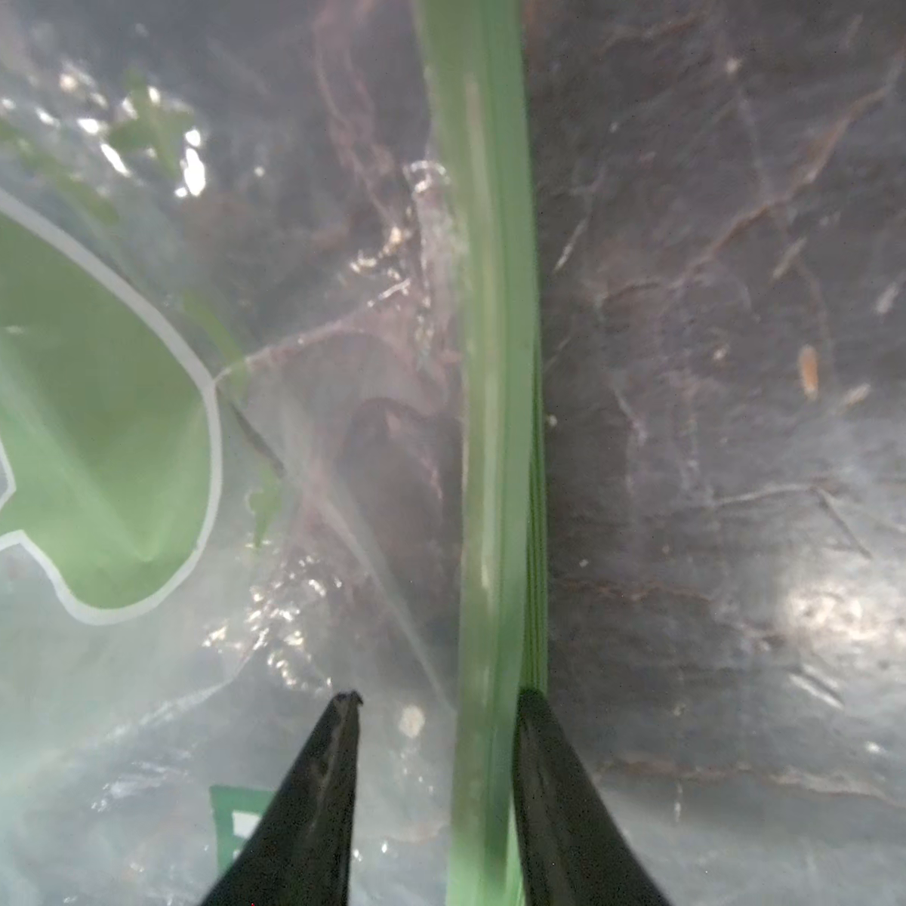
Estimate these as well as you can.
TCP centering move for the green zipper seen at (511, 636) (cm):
right 1.4, up 1.9
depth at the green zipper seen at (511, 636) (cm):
8.9
